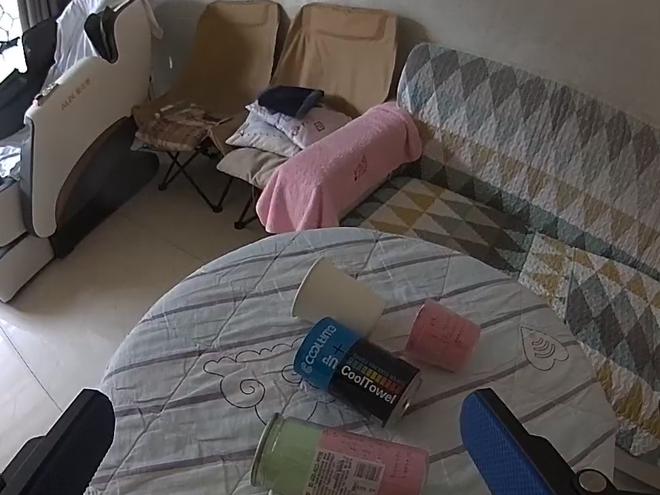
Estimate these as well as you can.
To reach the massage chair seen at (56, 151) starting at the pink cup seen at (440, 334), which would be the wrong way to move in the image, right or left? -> Right
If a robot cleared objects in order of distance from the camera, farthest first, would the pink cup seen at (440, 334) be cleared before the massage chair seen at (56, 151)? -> No
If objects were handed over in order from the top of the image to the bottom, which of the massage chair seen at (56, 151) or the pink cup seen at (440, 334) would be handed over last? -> The pink cup
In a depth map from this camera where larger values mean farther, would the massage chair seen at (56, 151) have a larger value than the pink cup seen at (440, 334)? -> Yes
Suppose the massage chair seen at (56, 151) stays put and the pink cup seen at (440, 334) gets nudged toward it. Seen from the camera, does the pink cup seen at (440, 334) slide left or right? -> Left
